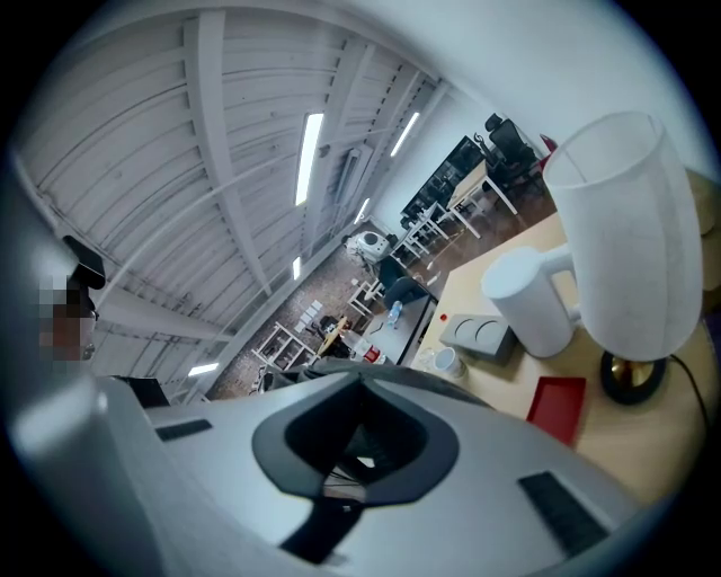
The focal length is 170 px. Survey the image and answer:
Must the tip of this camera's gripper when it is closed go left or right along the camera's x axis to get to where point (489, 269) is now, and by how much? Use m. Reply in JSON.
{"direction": "right", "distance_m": 0.295}

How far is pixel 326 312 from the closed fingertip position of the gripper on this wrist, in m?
4.341

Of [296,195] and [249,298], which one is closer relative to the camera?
[296,195]

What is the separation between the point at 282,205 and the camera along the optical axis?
8.960 feet

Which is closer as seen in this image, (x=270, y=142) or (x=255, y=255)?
(x=270, y=142)

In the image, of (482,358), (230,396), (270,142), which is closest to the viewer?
(482,358)

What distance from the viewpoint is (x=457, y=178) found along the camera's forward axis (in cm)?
375.8

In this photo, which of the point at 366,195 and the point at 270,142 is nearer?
the point at 270,142

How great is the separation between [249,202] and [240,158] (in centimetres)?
72.5

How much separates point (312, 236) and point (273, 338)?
2.633 metres

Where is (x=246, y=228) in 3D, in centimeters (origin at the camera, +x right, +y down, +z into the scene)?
(-160.1, -80.6, 209.1)

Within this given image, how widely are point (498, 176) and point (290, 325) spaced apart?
5.203 m

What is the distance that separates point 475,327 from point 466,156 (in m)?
4.933

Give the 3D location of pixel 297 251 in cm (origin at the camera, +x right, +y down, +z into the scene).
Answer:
(-164.0, -88.9, 438.2)

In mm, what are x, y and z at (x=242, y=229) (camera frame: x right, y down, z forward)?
(-1619, -775, 2039)

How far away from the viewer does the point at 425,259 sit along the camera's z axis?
4.041 metres

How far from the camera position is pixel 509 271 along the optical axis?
259 millimetres

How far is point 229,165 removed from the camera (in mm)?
1203

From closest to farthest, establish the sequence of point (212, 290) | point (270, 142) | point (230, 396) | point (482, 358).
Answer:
point (482, 358), point (270, 142), point (212, 290), point (230, 396)

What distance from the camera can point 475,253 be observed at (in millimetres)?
2317

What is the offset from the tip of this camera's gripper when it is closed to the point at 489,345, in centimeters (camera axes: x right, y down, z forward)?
(33.8, 10.1, 24.8)

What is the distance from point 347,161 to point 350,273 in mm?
2840

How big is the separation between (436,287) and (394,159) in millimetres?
3821

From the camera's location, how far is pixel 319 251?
4740mm

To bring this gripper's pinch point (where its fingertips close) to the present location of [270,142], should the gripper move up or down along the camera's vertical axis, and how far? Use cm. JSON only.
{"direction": "up", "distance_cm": 180.5}

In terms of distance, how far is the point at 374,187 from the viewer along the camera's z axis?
4489mm

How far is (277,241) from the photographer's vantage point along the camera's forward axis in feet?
10.913
